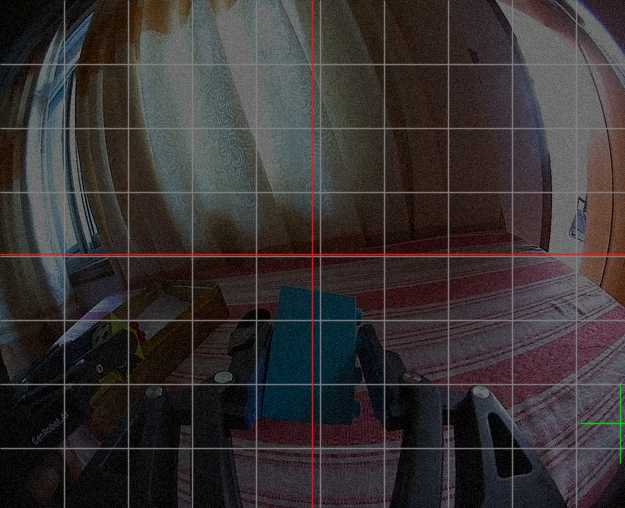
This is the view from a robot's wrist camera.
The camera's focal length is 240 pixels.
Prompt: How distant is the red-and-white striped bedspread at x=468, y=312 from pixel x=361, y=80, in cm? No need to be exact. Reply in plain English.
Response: ~44 cm

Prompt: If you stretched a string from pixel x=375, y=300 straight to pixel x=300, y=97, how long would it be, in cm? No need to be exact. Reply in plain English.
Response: Close to 38 cm.

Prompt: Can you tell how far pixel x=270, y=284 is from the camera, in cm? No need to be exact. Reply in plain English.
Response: Estimated at 43 cm.

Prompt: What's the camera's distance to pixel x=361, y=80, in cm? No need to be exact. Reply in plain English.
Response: 35 cm or so.

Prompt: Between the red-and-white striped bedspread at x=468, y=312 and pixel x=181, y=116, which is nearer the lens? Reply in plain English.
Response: That's the red-and-white striped bedspread at x=468, y=312.

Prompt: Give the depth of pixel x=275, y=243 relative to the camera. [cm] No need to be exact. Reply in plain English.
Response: Its depth is about 51 cm.

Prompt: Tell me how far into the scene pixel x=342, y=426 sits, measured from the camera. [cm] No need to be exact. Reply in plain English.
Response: It's about 16 cm away.

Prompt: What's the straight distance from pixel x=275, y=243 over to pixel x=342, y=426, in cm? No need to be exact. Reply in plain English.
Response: Around 41 cm.

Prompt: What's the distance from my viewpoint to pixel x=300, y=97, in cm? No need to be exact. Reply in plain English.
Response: 36 cm from the camera.

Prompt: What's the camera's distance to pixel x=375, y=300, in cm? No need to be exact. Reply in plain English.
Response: I'd estimate 32 cm.

